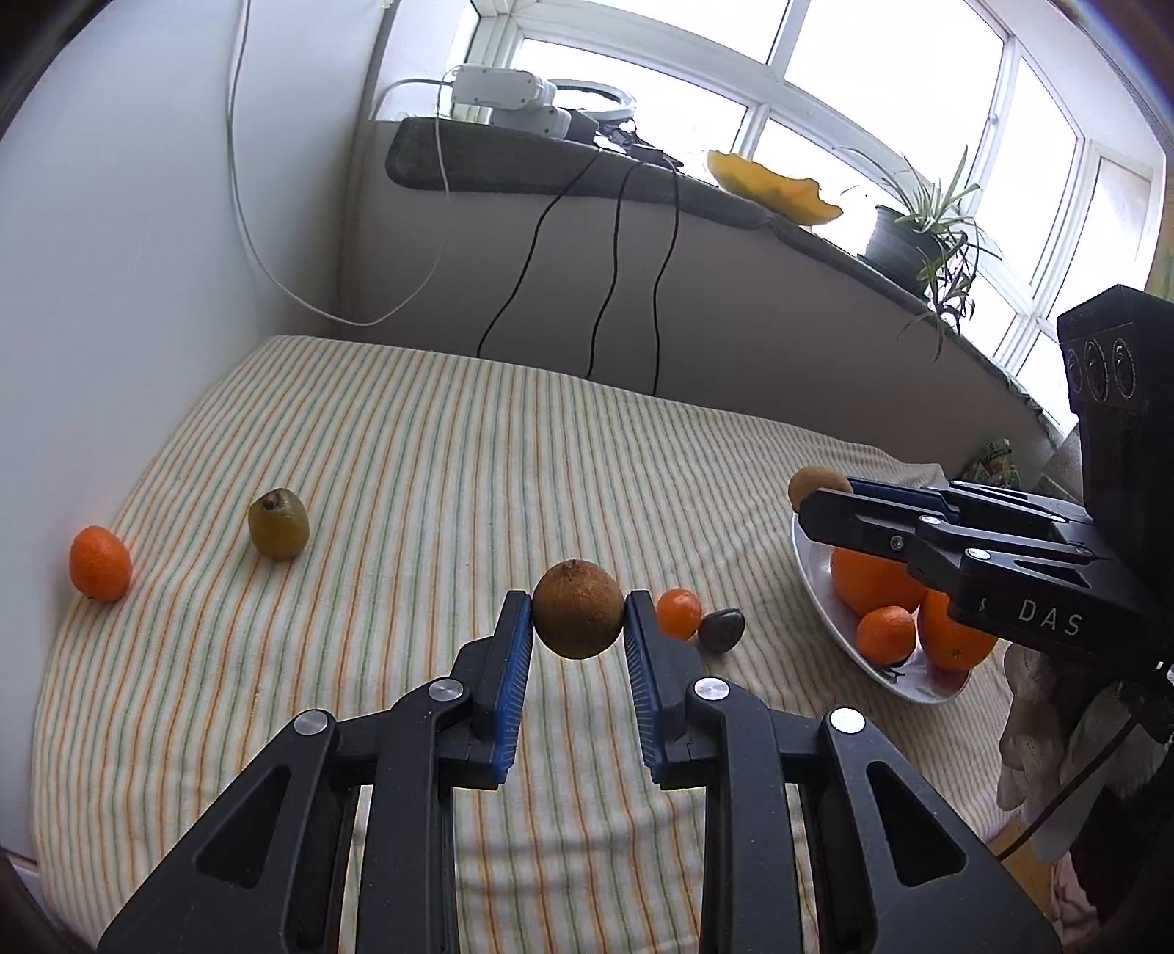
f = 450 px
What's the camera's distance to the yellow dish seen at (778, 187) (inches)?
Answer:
16.1 inches.
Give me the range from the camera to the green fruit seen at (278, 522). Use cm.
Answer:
17.5 centimetres.
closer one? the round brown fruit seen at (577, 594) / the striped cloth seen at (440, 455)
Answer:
The round brown fruit.
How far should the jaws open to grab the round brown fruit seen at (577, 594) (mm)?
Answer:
24 millimetres.
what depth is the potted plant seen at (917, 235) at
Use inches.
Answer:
16.6 inches.
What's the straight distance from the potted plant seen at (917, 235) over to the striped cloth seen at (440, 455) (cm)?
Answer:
66.7 centimetres.
